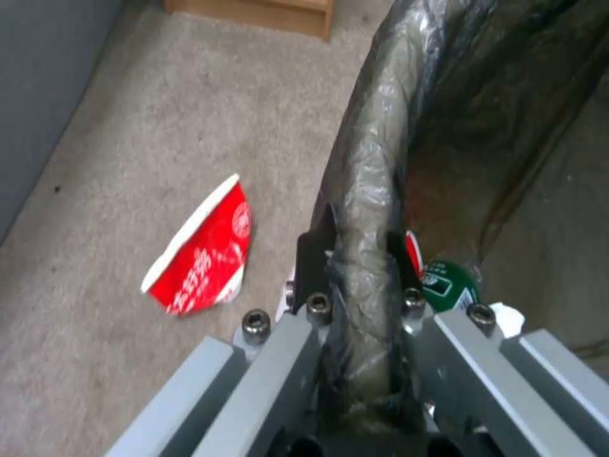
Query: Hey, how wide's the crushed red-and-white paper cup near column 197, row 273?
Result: 10.0 centimeters.
